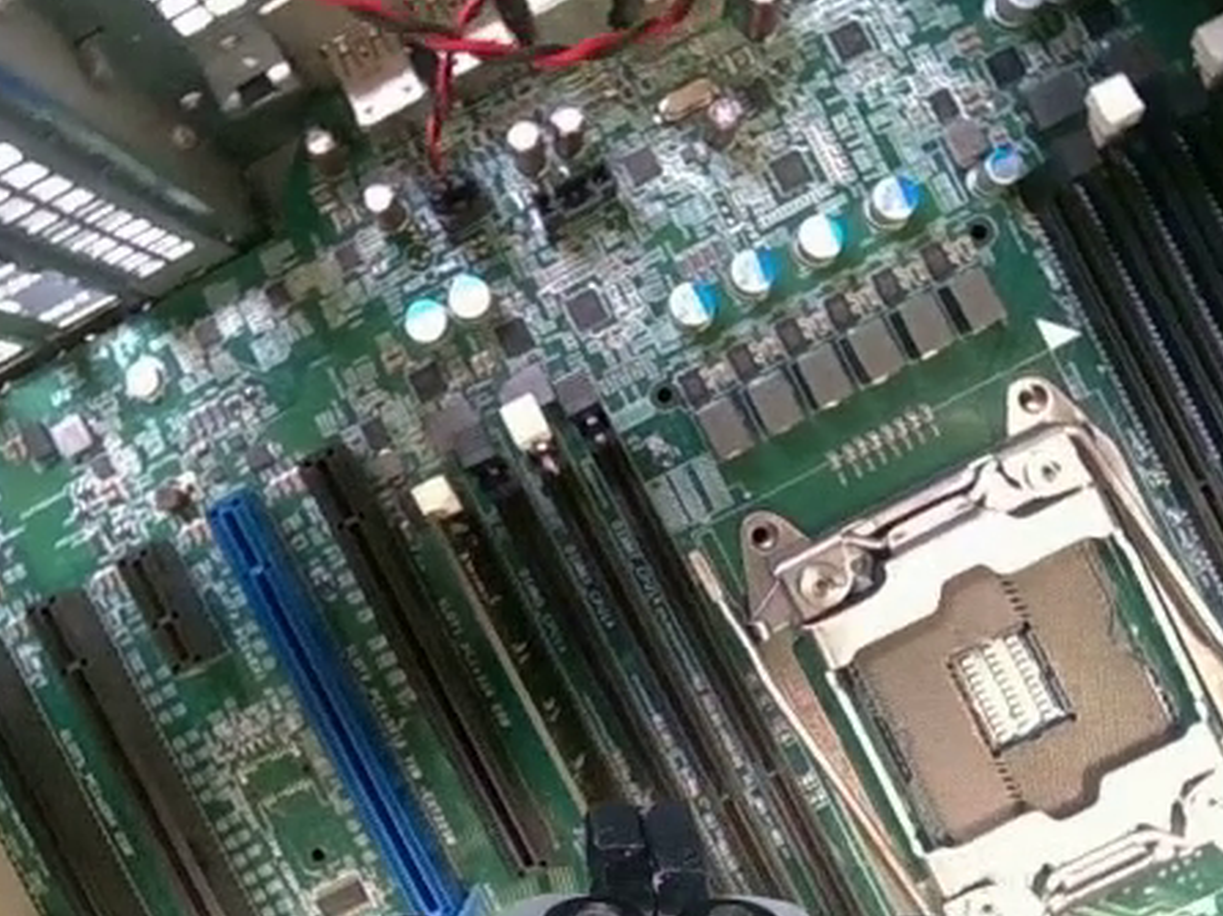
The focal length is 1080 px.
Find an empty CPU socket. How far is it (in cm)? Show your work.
Pixel: (1024, 684)
Opposite edges: (924, 486), (1127, 875)
Size in pixels = √((1127 - 924)² + (875 - 486)²) = 439 px
Actual size ≈ 8.3 cm
Distance from the camera = focal length · actual size / size in pixels = 1080 · 8.3 / 439 = 20.4 cm
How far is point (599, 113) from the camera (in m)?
0.20
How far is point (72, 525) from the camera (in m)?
0.21
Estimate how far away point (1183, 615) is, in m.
0.20
